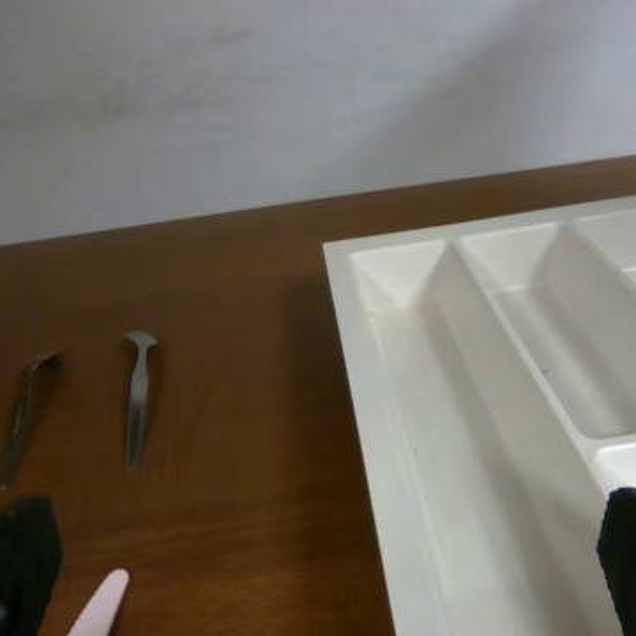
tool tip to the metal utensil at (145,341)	14 inches
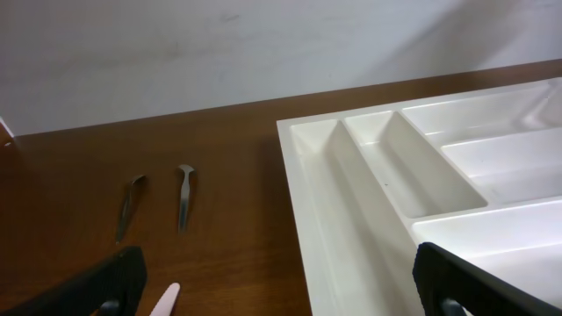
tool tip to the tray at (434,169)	12 inches
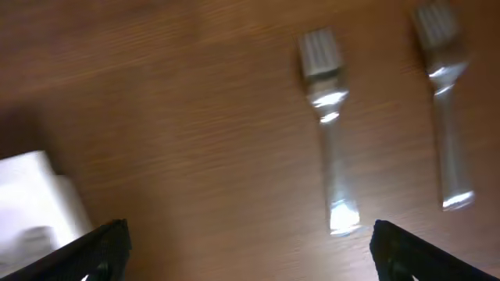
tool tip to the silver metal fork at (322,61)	7 inches
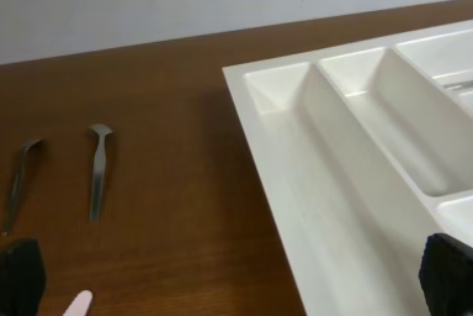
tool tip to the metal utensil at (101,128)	14 inches
